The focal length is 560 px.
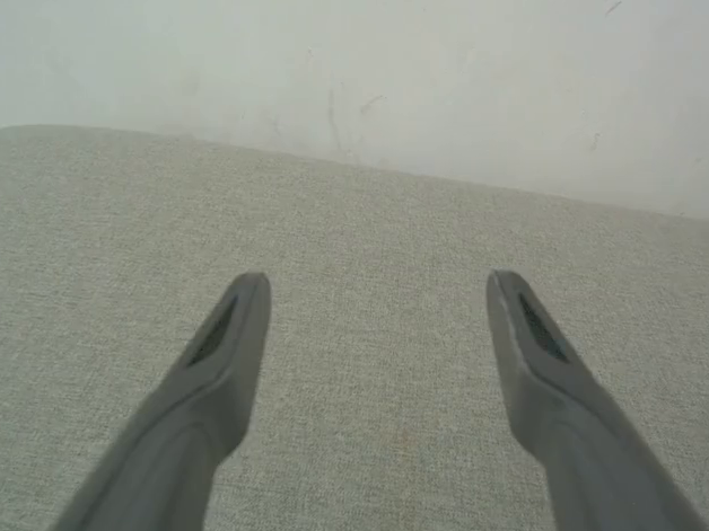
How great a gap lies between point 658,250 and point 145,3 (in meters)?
0.487

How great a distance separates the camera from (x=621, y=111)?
0.505 meters

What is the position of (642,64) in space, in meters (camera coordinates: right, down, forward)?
(0.262, -0.182, 0.472)

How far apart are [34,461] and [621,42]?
508 millimetres

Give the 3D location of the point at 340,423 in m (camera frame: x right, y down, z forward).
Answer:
(-0.005, 0.067, 0.249)

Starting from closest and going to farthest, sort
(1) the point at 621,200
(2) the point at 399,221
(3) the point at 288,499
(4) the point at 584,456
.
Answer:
(4) the point at 584,456 < (3) the point at 288,499 < (2) the point at 399,221 < (1) the point at 621,200

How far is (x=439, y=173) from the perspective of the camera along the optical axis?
582 mm

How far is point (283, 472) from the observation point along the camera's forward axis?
0.232 m

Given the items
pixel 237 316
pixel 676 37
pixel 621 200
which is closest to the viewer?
pixel 237 316

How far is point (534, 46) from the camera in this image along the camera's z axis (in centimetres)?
47.8

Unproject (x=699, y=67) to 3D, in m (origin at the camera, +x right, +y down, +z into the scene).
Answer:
(0.313, -0.179, 0.465)

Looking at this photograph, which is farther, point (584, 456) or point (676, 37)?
point (676, 37)

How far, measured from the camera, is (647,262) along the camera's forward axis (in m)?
0.359

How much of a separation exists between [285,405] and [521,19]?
38.9 cm

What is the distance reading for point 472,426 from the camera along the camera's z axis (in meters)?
0.250

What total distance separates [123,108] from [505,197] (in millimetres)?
413

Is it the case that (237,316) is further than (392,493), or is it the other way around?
(392,493)

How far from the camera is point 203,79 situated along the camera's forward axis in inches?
21.78

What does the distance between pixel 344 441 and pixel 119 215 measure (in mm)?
214

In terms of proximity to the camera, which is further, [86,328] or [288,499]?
[86,328]

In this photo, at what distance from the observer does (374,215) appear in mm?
379

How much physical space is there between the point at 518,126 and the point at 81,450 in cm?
45.3

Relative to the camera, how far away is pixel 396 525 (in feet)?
0.718
